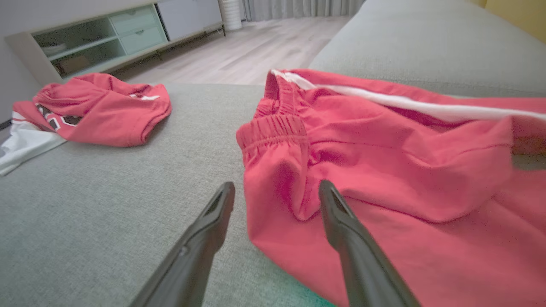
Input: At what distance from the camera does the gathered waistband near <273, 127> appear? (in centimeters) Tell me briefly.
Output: From the viewpoint of this photo, the gathered waistband near <273, 127> is 12.9 centimeters away.
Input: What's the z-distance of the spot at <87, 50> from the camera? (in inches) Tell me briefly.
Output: The z-distance from the camera to the spot at <87, 50> is 61.3 inches.
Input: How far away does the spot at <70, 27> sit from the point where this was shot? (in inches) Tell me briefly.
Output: Looking through the camera, the spot at <70, 27> is about 56.2 inches away.
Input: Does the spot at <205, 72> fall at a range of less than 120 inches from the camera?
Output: Yes.
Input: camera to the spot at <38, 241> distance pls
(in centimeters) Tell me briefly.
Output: The spot at <38, 241> has a depth from the camera of 15.1 centimeters.
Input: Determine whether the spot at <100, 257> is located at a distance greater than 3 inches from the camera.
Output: Yes.
